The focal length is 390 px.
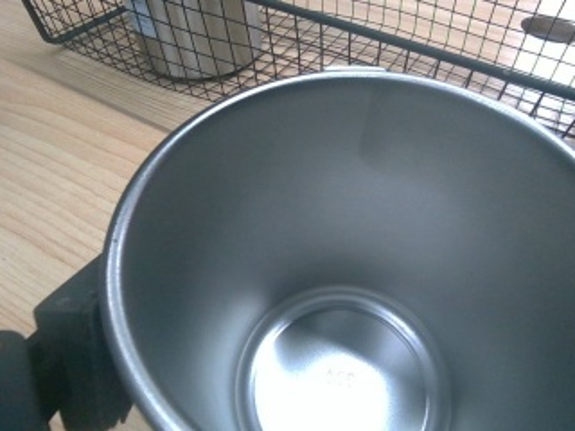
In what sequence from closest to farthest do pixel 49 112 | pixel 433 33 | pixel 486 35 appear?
pixel 49 112
pixel 486 35
pixel 433 33

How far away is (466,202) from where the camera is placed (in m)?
0.096

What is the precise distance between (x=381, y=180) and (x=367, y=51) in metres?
0.224

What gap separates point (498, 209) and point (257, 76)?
0.732ft

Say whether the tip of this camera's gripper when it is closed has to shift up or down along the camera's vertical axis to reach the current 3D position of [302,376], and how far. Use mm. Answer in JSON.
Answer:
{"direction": "down", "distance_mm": 43}

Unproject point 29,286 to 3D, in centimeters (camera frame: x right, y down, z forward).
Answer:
(-11.1, 3.1, 17.8)

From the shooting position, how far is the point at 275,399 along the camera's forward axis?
4.49 inches

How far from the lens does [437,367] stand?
0.379 feet

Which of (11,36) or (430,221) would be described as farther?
(11,36)

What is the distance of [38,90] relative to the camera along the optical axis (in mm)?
276

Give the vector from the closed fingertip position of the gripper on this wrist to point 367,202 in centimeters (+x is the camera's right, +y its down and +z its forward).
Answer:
(0.5, -1.0, 0.2)

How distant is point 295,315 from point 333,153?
5.9 centimetres

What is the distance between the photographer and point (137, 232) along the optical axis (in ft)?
0.245

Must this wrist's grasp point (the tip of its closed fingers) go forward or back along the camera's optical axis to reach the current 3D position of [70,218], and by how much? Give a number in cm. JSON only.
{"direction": "forward", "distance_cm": 9.1}

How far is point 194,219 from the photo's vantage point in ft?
0.299

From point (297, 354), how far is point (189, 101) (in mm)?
194

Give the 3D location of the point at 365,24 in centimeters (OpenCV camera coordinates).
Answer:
(6.8, -16.5, 33.1)

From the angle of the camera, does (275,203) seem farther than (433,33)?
No

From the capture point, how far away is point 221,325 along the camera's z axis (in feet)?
0.343

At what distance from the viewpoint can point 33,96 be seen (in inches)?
10.73

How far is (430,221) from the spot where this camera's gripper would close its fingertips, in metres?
0.023

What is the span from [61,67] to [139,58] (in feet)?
0.176

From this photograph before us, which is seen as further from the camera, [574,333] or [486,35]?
[486,35]

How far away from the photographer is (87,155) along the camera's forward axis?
232mm

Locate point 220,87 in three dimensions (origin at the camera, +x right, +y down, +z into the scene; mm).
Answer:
(-45, -88, 271)

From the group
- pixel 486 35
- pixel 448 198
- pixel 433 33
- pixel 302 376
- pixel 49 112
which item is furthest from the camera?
pixel 433 33

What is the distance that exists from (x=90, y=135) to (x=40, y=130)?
0.033 metres
